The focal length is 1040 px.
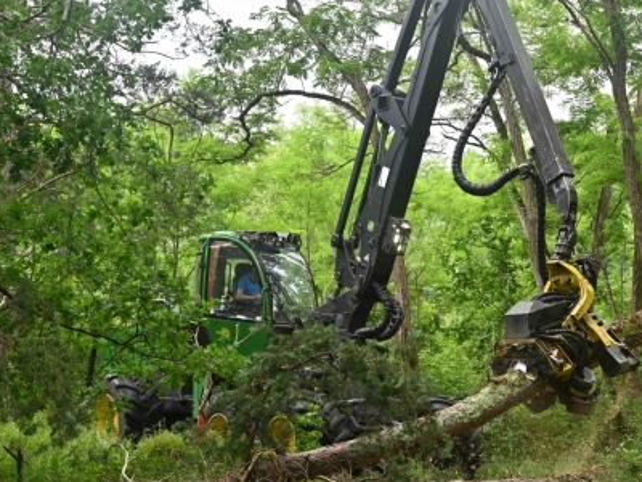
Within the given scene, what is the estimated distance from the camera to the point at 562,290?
6.84 m

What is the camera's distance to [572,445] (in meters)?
11.6

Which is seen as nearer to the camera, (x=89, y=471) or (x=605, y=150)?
(x=89, y=471)

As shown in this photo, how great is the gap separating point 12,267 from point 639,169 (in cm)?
770

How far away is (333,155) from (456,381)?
23.2ft

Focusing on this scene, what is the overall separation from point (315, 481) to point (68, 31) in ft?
12.3

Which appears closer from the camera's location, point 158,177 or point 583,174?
point 158,177

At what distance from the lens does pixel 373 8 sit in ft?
48.7

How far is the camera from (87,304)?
7.94m

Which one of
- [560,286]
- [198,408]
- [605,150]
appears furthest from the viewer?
[605,150]

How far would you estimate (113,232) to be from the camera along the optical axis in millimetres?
8195

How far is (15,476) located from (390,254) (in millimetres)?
3656

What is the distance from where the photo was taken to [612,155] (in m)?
13.1

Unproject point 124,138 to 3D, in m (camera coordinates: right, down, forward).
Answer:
(-1.52, -0.79, 8.21)

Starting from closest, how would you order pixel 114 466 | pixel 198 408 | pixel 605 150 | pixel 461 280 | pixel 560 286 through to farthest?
pixel 560 286 < pixel 114 466 < pixel 198 408 < pixel 605 150 < pixel 461 280

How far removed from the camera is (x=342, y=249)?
9.94 meters

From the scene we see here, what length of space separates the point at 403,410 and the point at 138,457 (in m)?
3.02

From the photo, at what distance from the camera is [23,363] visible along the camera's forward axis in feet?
23.6

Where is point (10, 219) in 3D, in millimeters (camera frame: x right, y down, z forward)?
(-2295, -158, 7852)

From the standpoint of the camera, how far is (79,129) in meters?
7.65

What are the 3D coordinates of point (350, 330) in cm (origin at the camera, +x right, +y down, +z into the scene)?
(27, 82, 957)

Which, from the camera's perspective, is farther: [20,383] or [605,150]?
[605,150]

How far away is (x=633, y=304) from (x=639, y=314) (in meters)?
4.68
